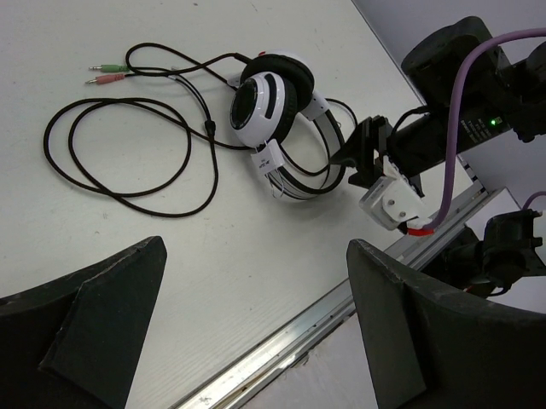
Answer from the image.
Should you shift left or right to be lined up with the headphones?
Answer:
Right
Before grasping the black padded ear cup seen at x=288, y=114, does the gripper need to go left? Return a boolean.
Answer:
False
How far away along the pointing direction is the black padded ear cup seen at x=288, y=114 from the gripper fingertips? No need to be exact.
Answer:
Approximately 259mm
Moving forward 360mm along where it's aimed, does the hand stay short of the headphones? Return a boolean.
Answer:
False
